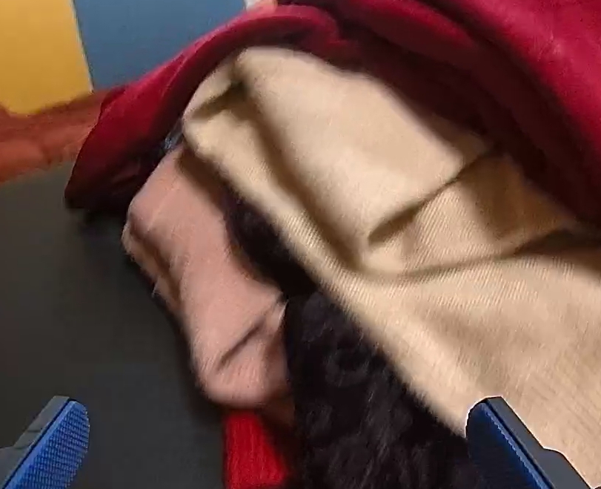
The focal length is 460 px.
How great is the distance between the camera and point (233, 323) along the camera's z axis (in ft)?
0.775

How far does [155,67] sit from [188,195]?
750 millimetres

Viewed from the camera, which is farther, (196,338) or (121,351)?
(121,351)

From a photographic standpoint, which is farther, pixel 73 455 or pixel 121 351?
pixel 121 351

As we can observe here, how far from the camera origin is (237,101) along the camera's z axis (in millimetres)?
267

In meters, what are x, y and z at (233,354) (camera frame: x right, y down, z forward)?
(-0.035, 0.057, 0.232)

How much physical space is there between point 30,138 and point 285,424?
0.779 metres

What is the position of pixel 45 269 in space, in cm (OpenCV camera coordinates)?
(-23.7, 2.2, 37.7)

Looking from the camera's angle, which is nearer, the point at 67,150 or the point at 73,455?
the point at 73,455

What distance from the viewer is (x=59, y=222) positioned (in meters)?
0.438

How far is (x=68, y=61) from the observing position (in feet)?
2.745

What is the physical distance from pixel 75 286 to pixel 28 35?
2.500 feet

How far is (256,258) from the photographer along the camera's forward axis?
24.8cm

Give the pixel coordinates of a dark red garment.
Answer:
(536, 41)

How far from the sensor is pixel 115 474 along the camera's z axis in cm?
22.4

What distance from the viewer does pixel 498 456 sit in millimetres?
88

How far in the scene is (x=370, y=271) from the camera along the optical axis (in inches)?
7.48

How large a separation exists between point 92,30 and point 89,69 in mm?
89
